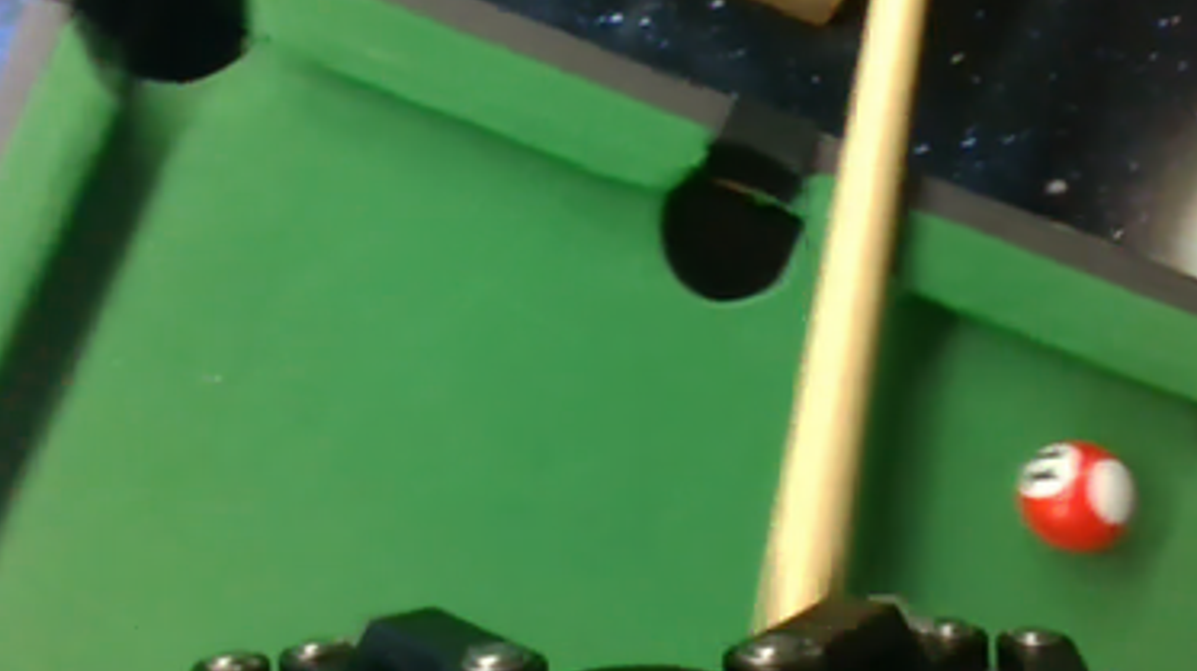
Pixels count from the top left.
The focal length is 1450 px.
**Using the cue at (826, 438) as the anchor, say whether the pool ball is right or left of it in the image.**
right

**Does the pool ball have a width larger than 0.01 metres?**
yes

